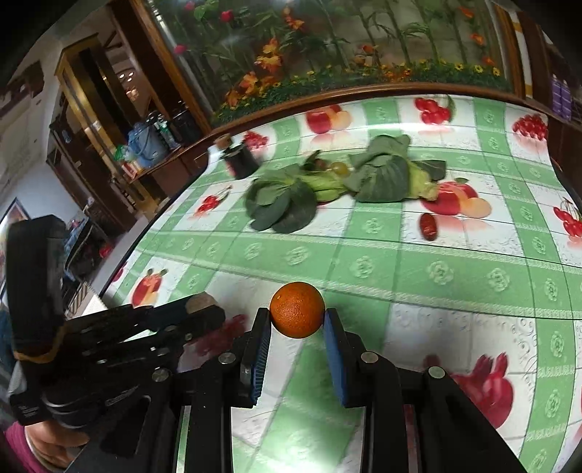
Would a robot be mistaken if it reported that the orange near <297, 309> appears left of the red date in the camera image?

no

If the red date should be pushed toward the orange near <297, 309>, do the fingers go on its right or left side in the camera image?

right

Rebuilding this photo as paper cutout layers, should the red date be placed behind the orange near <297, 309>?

yes

